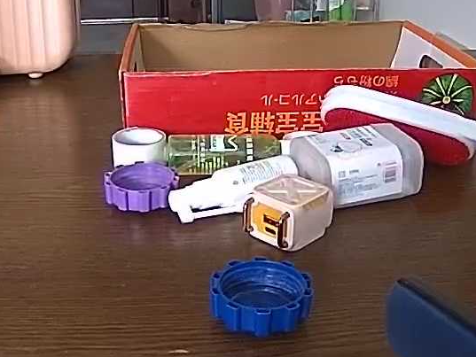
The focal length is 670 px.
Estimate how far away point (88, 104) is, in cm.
70.3
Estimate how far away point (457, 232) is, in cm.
42.4
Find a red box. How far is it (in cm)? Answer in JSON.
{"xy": [297, 97], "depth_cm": 56.1}
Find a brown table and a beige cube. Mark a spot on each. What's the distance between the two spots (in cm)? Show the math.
Brown table: pixel (22, 239), depth ≈ 43.5 cm
Beige cube: pixel (290, 214), depth ≈ 40.3 cm
Offset across the image ≈ 17.5 cm
Depth offset = 43.5 - 40.3 = 3.2 cm
Total distance = √(offset across the image² + depth offset²) = √(17.5² + 3.2²) = 17.8 cm
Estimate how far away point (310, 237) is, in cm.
41.9
